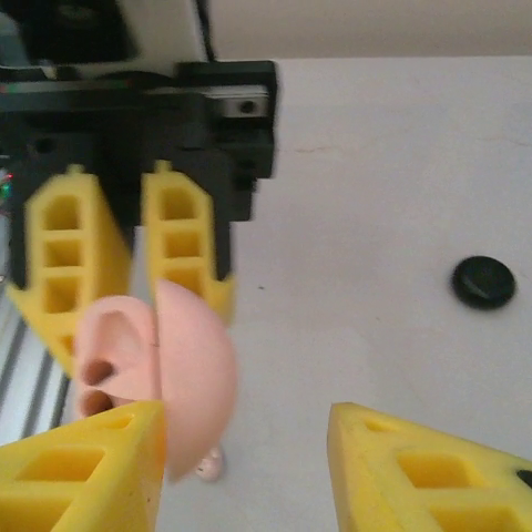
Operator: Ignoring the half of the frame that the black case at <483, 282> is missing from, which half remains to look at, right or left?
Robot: right
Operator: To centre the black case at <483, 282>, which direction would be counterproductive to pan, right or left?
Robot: left
